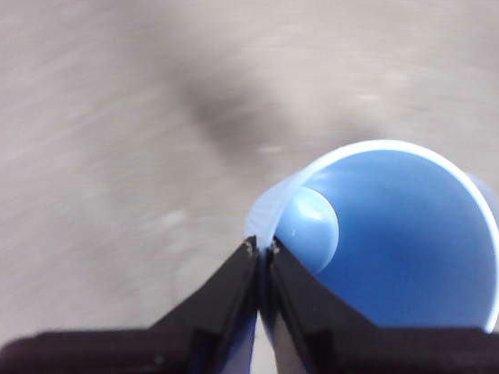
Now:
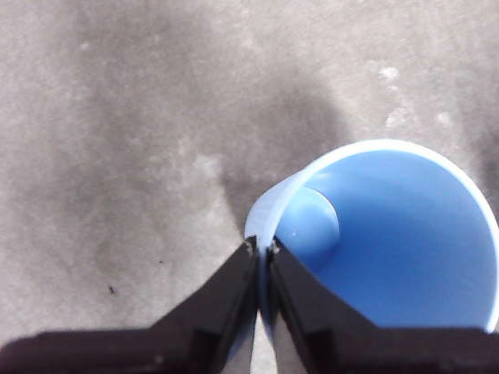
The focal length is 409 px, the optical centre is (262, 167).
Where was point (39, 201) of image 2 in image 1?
[83, 251]
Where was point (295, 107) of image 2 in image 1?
[219, 178]
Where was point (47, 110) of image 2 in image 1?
[83, 202]
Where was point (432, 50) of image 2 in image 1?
[298, 132]
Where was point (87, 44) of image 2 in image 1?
[101, 163]
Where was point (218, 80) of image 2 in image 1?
[174, 170]
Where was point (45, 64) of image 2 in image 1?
[80, 177]
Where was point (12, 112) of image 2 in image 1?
[65, 205]
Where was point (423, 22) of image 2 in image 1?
[290, 117]
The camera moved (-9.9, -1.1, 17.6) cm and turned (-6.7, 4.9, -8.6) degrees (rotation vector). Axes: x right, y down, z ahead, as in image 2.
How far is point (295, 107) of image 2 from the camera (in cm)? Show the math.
Same point in image 1: (219, 178)
Lens distortion: small
Without the rotation = (219, 178) rotated by (6.7, -4.9, 8.6) degrees = (185, 121)
Shift in x = 185 - 295 = -110 px
Pixels from centre = 185 - 262 = -77 px
Depth = (focal length * move right - pixels from centre * move ahead) / shift = (409 * (-9.9) - (-77) * 17.6) / (-110) = (-4049.1 - (-1355.2)) / (-110) = -2693.9 / (-110) = 24.5 cm
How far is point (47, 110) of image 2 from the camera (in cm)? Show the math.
Same point in image 1: (83, 202)
Lens distortion: small
Without the rotation = (83, 202) rotated by (6.7, -4.9, 8.6) degrees = (40, 124)
Shift in y = 124 - 110 = 14 px
Pixels from centre = 124 - 167 = -43 px
Depth = (focal length * move down - pixels from centre * move ahead) / shift = (409 * (-1.1) - (-43) * 17.6) / 14 = (-449.9 - (-756.8)) / 14 = 306.9 / 14 = 21.9 cm
